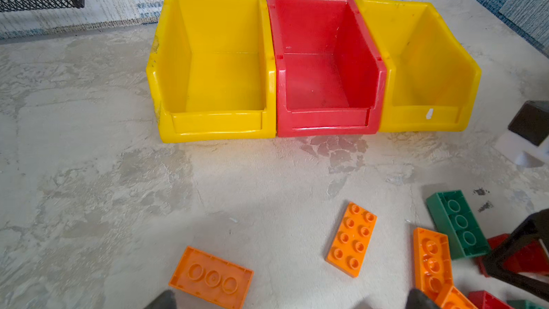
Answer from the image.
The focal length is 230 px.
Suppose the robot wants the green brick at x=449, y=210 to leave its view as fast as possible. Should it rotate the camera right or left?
Left.

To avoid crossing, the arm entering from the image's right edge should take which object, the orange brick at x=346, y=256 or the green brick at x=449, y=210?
The green brick.

